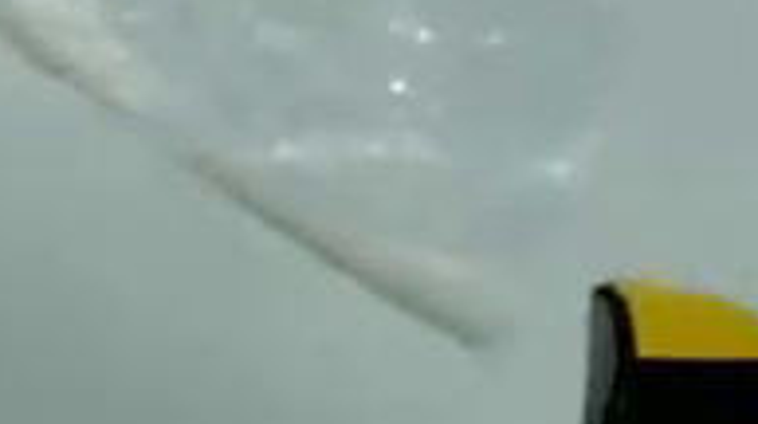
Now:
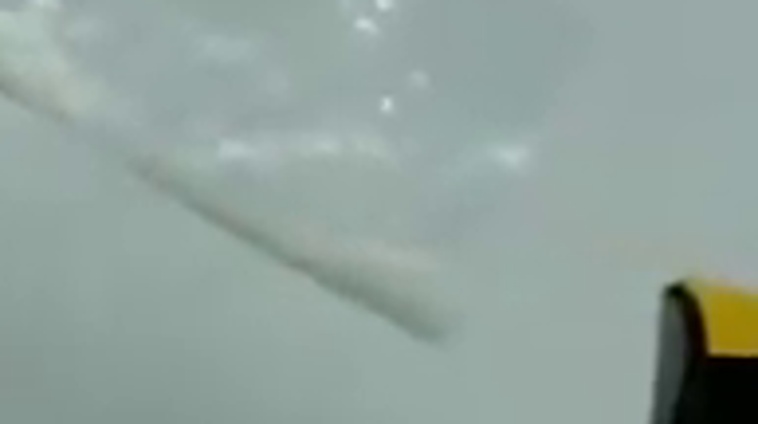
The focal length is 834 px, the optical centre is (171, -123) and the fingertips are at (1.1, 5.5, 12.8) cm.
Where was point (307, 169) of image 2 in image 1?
[359, 171]
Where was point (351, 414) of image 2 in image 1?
[395, 422]
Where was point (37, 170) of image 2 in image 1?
[88, 160]
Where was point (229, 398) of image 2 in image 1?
[276, 402]
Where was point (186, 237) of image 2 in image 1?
[237, 236]
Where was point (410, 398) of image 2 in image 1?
[454, 410]
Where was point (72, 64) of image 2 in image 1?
[126, 52]
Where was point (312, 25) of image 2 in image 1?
[362, 23]
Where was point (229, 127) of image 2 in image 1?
[283, 126]
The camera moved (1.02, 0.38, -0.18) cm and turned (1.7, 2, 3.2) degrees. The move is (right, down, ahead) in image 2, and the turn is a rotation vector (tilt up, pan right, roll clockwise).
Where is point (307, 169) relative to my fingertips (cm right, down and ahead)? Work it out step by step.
Match in image 1: (359, 171)
Lens distortion: too large to triangulate
Estimated depth ≈ 20.4 cm
Right of the camera ≈ 3.5 cm
Down from the camera ≈ 7.5 cm
Offset = (right, down, depth) - fingertips = (3.5, 7.5, 20.4) - (1.1, 5.5, 12.8) = (2.4, 2.0, 7.6) cm
Is that point where the fingertips would close? no
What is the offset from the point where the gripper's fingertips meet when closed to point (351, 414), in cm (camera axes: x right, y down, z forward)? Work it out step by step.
Match in image 1: (395, 422)
Lens distortion: too large to triangulate
Estimated depth ≈ 14.7 cm
Right of the camera ≈ 3.8 cm
Down from the camera ≈ 11.4 cm
Offset = (right, down, depth) - fingertips = (3.8, 11.4, 14.7) - (1.1, 5.5, 12.8) = (2.7, 5.9, 1.9) cm
Is that point where the fingertips would close? no
